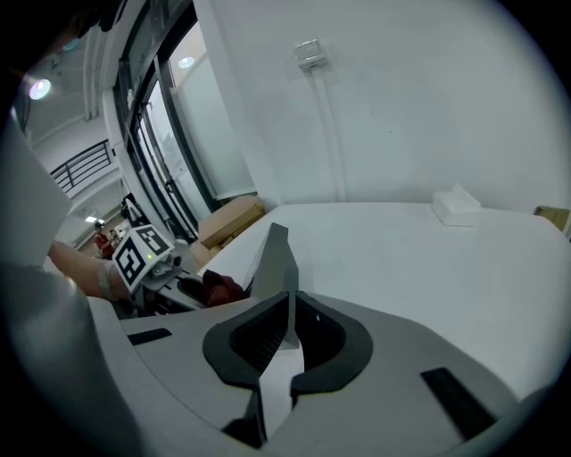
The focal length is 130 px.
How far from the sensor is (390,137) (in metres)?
0.302

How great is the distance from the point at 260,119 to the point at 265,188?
28.2cm

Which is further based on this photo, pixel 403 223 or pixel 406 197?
pixel 406 197

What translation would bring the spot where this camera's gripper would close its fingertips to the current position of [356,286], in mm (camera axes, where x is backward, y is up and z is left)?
(-95, -46, -116)

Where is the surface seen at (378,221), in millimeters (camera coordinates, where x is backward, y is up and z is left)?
(-315, 12, -228)

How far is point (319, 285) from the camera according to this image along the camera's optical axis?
0.741 ft

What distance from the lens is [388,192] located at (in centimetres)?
39.0

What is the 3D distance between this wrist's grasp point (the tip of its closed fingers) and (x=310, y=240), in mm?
239

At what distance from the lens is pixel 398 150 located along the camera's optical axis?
0.309 metres

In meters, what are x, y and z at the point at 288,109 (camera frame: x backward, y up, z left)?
(-0.370, 0.394, 0.008)

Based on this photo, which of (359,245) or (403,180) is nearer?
(359,245)

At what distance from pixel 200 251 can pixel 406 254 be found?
711 millimetres

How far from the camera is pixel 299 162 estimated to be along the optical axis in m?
0.469

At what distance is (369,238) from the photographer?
27.9 cm

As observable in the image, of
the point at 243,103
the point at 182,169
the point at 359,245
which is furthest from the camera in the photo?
the point at 182,169

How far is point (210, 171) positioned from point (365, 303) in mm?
1459

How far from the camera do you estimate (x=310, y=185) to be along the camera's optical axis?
504 millimetres

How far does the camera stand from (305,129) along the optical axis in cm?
39.4

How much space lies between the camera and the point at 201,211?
149.6 centimetres

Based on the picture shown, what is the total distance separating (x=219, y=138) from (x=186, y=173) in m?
0.656

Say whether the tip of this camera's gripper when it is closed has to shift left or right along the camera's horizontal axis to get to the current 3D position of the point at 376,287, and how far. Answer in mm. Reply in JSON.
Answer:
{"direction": "right", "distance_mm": 146}

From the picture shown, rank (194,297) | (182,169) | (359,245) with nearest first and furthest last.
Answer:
(194,297) → (359,245) → (182,169)

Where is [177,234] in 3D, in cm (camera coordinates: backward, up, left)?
(-229.1, -16.2, 234.3)

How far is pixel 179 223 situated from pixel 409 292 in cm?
285.1

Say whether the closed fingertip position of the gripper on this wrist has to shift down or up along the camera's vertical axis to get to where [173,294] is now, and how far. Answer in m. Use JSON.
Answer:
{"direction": "down", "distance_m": 0.044}

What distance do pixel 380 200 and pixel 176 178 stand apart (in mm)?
2047

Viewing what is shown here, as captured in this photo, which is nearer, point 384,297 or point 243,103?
point 384,297
